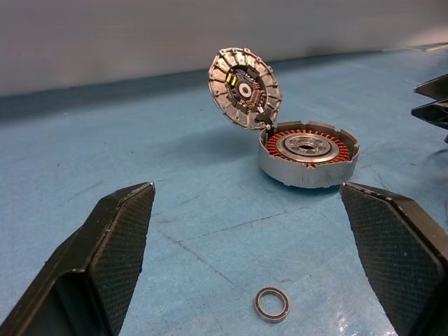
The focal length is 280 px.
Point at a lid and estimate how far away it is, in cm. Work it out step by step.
Pixel: (243, 87)
Endpoints: (212, 64), (277, 112)
Size in pixels = sqrt((277 - 212)^2 + (112 - 64)^2) = 81 px
True size ≈ 8.8 cm
Distance from the camera = focal length * true size / size in pixels = 280 * 8.8 / 81 = 30.4 cm
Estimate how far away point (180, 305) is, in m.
0.167
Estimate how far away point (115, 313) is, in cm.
7.2
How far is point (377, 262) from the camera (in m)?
0.082
